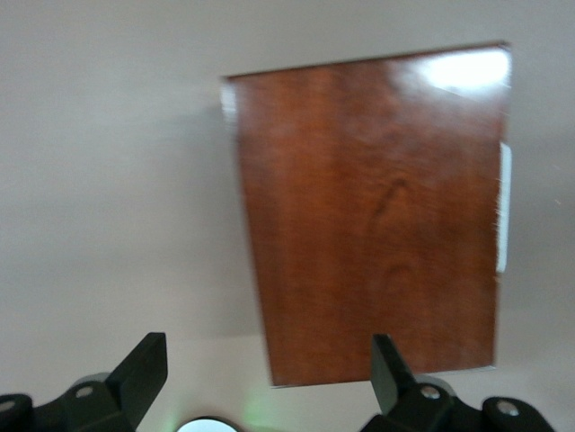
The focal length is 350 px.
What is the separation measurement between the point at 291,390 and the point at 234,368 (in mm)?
118

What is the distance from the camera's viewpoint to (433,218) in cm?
34.8

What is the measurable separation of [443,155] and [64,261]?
2.042 feet

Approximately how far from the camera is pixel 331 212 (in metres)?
0.35

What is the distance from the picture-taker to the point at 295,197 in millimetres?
346

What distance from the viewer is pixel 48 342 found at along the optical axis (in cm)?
65.0

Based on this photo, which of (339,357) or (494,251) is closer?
(494,251)

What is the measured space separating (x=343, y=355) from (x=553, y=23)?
537mm

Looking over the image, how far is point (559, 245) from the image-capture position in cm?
57.0

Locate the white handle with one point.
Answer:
(503, 206)

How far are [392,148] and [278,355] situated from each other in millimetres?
257

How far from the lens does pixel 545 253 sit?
0.57 m

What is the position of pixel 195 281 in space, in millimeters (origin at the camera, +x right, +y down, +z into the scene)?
(-166, 107, 607)

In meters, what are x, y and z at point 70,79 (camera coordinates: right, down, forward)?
(-0.334, -0.213, 0.525)

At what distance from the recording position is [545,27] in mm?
488

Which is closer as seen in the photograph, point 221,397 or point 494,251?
point 494,251

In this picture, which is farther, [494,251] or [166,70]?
[166,70]

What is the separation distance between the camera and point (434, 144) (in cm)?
32.9
